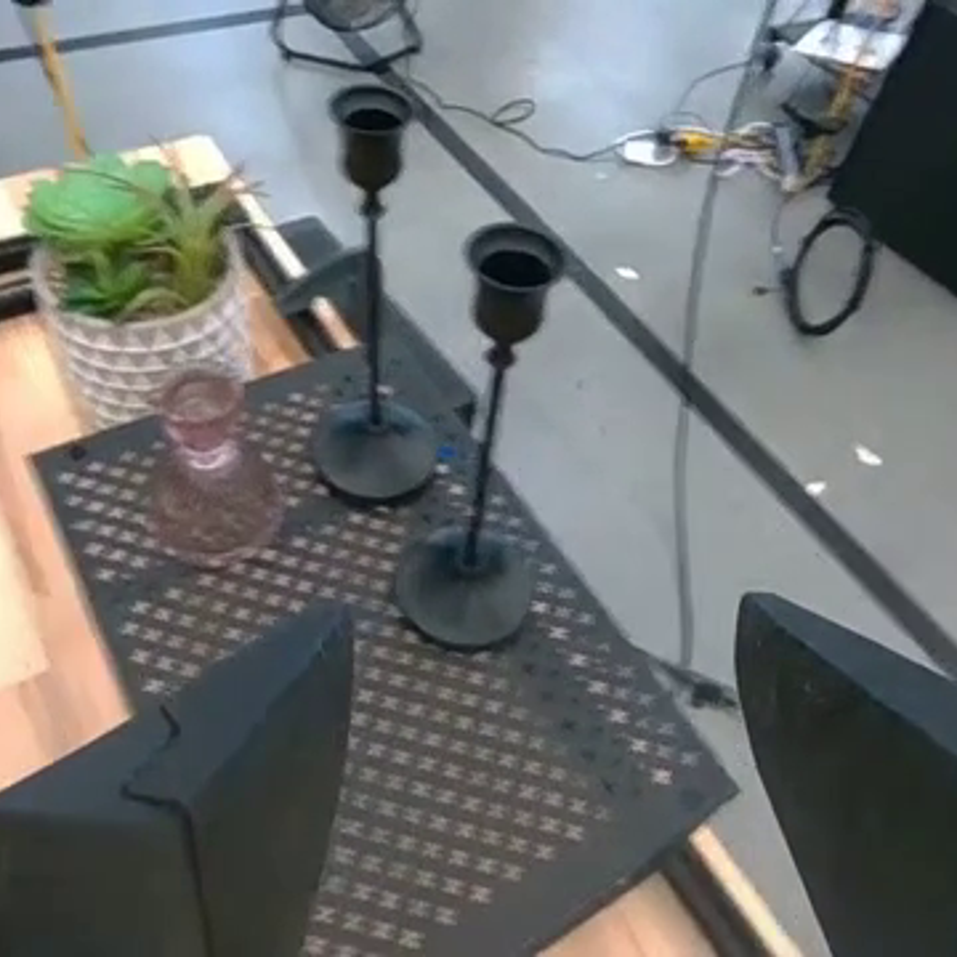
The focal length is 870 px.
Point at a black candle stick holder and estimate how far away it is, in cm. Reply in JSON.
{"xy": [376, 442], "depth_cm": 46.0}
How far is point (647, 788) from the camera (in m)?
0.385
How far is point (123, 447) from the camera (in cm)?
45.6
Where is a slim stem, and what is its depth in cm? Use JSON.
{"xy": [498, 357], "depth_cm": 29.2}
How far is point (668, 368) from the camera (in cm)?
202.9
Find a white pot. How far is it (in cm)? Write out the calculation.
Pixel: (120, 357)
Edge pixels: (55, 339), (245, 321)
Apparent size = √((245 - 55)² + (339 - 321)²) = 191 px
Real size ≈ 12.0 cm
Depth = focal length × real size / apparent size = 870 × 12.0 / 191 = 54.7 cm
